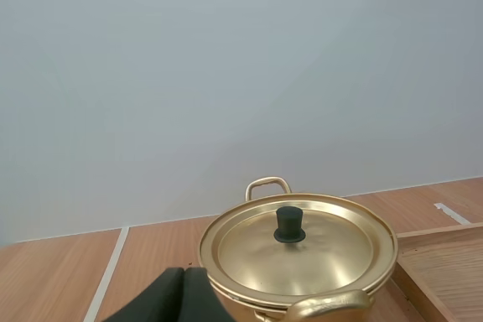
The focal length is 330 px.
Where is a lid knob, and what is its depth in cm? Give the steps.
Location: (290, 232)
Edges: (290, 206), (290, 242)
Span in the image = 242 - 206 = 36 px
True span ≈ 3.1 cm
Depth = focal length · true span / span in the image = 330 · 3.1 / 36 = 28.4 cm
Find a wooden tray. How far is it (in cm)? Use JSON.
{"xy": [438, 270], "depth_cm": 31.8}
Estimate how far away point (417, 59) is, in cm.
41.8
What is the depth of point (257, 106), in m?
0.435
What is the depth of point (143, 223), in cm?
50.7
